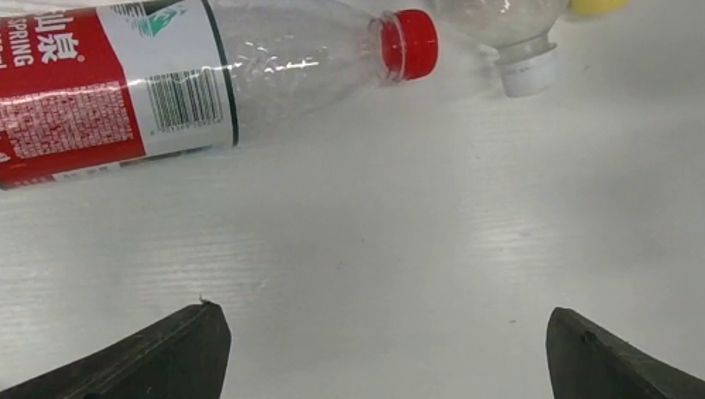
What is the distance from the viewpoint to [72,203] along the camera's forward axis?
0.294 m

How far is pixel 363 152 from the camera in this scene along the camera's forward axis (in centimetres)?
33.5

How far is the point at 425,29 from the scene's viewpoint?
28.9cm

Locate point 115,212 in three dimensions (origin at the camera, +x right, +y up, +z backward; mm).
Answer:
(-112, -7, -300)

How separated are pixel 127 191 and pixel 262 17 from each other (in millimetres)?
108

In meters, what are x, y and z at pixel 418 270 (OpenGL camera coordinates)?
(0.040, -0.042, -0.357)

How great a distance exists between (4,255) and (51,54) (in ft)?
0.356

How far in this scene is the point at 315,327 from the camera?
1.122ft

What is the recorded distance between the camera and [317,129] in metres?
0.325

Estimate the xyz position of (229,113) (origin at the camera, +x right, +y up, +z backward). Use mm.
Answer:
(-48, 34, -253)

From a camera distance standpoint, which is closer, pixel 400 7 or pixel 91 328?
pixel 91 328

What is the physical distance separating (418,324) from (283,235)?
10.1cm

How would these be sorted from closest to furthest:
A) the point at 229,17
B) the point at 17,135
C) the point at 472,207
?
the point at 17,135 < the point at 229,17 < the point at 472,207

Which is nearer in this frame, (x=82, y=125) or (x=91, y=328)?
(x=82, y=125)

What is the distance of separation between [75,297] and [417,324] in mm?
184

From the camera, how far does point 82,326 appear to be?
30.3 cm

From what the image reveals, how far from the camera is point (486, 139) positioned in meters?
0.357

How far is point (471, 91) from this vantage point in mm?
349

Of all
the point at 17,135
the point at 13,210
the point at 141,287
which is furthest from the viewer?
the point at 141,287

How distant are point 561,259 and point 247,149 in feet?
0.695

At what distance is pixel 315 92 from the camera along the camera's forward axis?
0.894 ft

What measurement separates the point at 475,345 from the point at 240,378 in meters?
0.146

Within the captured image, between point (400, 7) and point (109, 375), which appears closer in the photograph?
point (109, 375)
